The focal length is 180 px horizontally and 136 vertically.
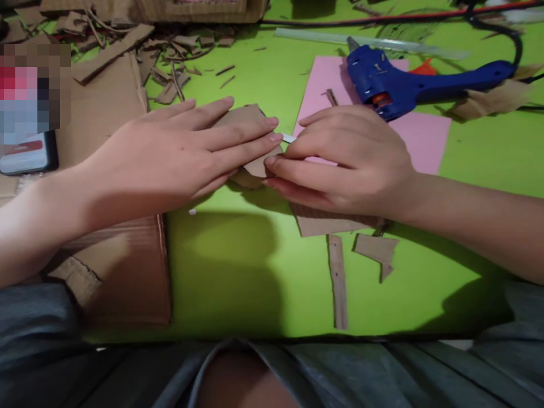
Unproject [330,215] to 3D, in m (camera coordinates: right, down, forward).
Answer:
(0.057, 0.016, 0.220)

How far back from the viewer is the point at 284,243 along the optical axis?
0.212m

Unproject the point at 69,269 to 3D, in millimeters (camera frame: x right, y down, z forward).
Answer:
(-234, 107, 149)

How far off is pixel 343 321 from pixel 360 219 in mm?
138

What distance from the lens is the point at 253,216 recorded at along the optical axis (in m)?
0.207

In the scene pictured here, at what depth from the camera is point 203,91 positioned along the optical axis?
202 millimetres

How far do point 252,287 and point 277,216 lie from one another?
107mm

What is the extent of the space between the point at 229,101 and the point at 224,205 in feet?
0.431

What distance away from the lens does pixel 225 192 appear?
0.203 metres

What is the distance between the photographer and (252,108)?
0.155 metres

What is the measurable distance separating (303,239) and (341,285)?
0.069 metres

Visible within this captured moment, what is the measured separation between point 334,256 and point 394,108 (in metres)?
0.204

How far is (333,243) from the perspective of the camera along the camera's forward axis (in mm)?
217

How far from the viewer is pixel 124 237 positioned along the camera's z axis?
16.7 centimetres

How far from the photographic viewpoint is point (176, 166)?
0.091m

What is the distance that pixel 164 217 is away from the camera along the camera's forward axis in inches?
7.18

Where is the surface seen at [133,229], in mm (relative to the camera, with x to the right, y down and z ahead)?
(-158, 40, 170)
